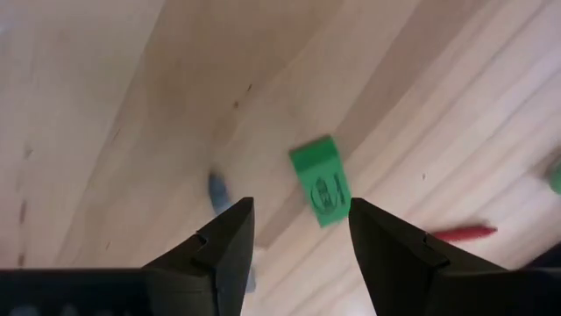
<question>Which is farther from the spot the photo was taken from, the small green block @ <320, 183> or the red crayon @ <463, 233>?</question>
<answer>the red crayon</answer>
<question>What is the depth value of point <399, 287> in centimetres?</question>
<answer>7.2 cm</answer>
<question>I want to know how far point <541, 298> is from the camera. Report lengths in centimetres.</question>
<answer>3.8 cm</answer>
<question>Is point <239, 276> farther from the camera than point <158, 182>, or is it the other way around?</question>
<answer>point <158, 182></answer>
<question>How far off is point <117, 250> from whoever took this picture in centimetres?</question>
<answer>13.3 cm</answer>
